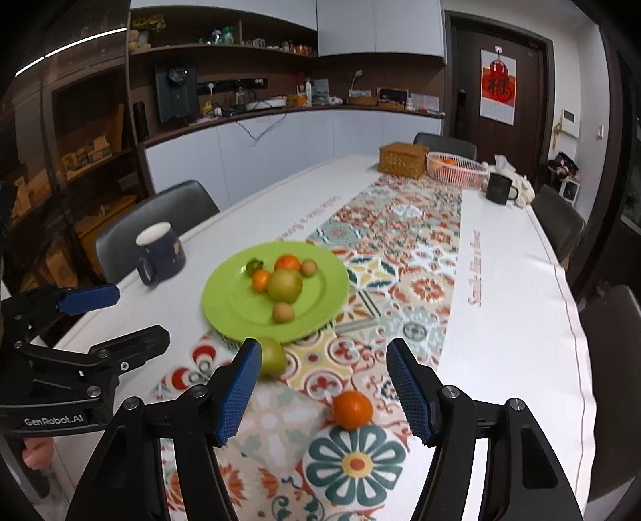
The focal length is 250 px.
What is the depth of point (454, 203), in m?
0.62
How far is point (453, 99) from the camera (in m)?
1.46
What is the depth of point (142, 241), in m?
0.37
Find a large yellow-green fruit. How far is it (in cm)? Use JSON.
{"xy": [285, 283], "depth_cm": 31.5}
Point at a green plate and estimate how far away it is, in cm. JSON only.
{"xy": [239, 311], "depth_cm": 32.8}
